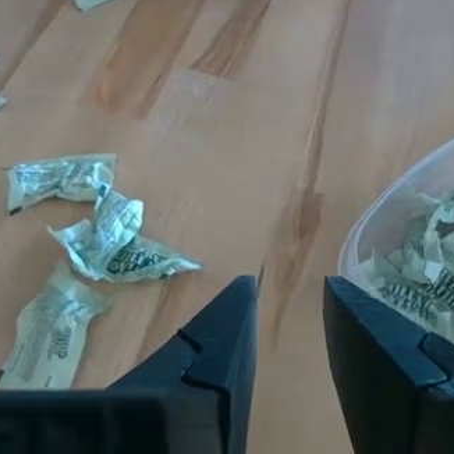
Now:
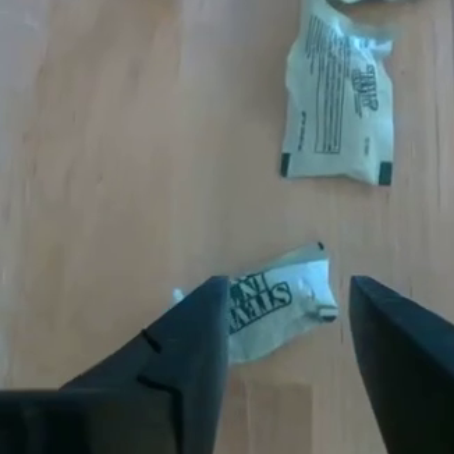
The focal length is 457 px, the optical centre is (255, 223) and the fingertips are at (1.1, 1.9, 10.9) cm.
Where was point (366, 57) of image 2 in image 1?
[68, 322]
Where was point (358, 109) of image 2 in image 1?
[49, 355]
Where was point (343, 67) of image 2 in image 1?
[49, 324]
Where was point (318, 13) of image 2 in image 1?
[56, 282]
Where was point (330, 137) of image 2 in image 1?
[29, 368]
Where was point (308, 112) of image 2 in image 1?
[25, 346]
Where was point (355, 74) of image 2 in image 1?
[56, 331]
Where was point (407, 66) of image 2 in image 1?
[113, 328]
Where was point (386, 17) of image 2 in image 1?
[116, 291]
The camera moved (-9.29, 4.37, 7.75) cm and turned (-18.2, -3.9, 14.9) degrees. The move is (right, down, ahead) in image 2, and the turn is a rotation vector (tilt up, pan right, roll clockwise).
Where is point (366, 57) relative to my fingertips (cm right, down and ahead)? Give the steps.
Match in image 1: (68, 322)
Lens distortion: small
Without the rotation = (68, 322) rotated by (18.2, 3.9, -14.9) degrees = (120, 215)
Shift in x = 120 - 366 = -246 px
Pixels from centre = 120 - 255 = -135 px
Depth = (focal length · move right - pixels from centre · move ahead) / shift = (457 · (-9.29) - (-135) · 7.75) / (-246) = (-4245.53 - (-1046.25)) / (-246) = -3199.28 / (-246) = 13.0 cm
Right of the camera = (x - centre x) · depth / focal length = (366 - 255) · 13.0 / 457 = 3.2 cm
Down from the camera = (y - centre y) · depth / focal length = (57 - 223) · 13.0 / 457 = -4.7 cm
From the fingertips = (right, down, depth) - fingertips = (3.2, -4.7, 13.0) - (1.1, 1.9, 10.9) = (2.1, -6.6, 2.1) cm
If I closed now, would that point be between the fingertips? no
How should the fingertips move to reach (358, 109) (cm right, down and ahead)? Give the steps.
Match in image 1: (49, 355)
Lens distortion: small
Without the rotation = (49, 355) rotated by (18.2, 3.9, -14.9) degrees = (114, 247)
Shift in x = 114 - 358 = -244 px
Pixels from centre = 114 - 255 = -141 px
Depth = (focal length · move right - pixels from centre · move ahead) / shift = (457 · (-9.29) - (-141) · 7.75) / (-244) = (-4245.53 - (-1092.75)) / (-244) = -3152.78 / (-244) = 12.9 cm
Right of the camera = (x - centre x) · depth / focal length = (358 - 255) · 12.9 / 457 = 2.9 cm
Down from the camera = (y - centre y) · depth / focal length = (109 - 223) · 12.9 / 457 = -3.2 cm
From the fingertips = (right, down, depth) - fingertips = (2.9, -3.2, 12.9) - (1.1, 1.9, 10.9) = (1.8, -5.1, 2.0) cm
If I closed now, would that point be between the fingertips? no
